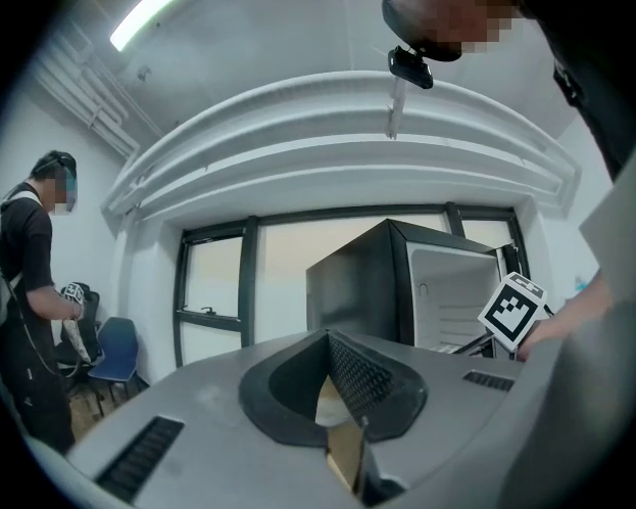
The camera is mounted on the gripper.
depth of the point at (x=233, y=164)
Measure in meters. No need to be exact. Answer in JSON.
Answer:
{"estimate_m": 0.93}
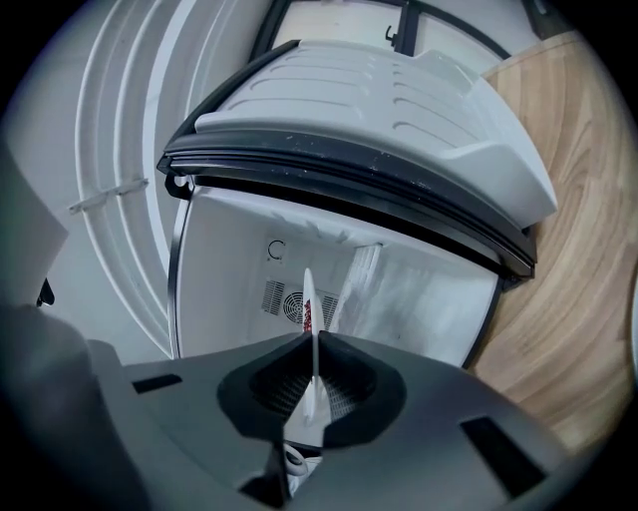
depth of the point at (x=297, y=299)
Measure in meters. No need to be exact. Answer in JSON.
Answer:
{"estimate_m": 0.35}
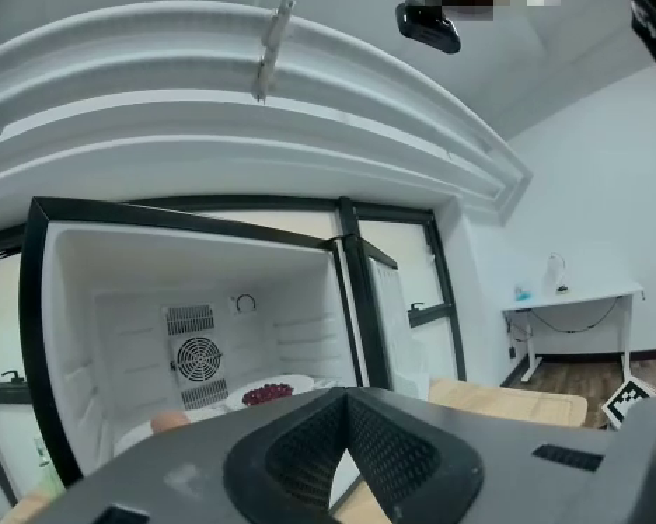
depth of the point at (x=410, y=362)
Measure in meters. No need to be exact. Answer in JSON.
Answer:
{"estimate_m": 0.59}
